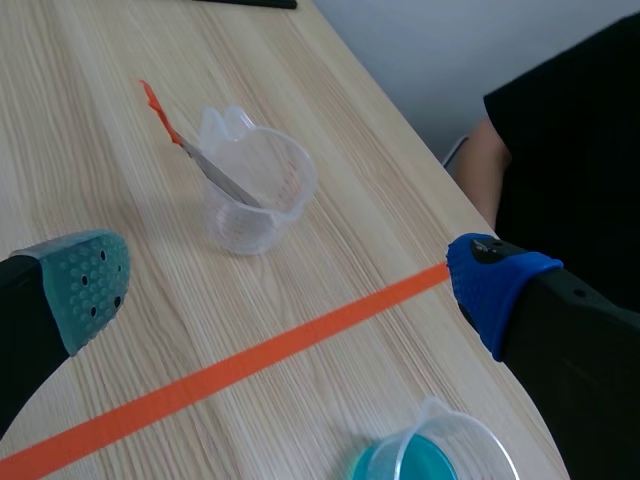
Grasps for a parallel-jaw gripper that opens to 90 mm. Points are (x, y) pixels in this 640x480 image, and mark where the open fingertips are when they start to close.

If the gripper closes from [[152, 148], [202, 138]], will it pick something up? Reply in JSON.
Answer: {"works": false, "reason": "off_balance"}

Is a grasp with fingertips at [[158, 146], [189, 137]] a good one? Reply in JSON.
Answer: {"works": true}

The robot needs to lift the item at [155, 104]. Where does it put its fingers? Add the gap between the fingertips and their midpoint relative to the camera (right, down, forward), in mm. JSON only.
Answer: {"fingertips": [[148, 124], [176, 121]], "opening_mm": 29, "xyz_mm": [-173, -122, 413]}

